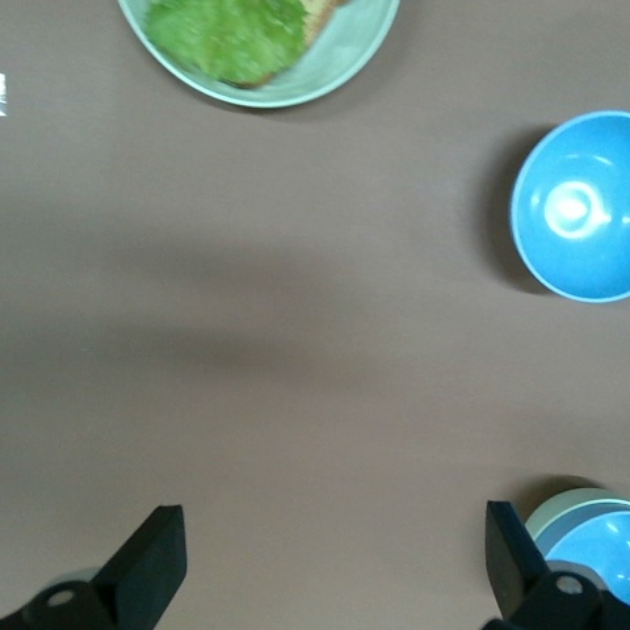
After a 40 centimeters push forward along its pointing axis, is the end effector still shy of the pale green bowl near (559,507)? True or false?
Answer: False
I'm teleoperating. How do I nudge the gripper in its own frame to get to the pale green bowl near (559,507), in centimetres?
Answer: 17.0 centimeters right, then 11.8 centimeters down, then 25.4 centimeters forward
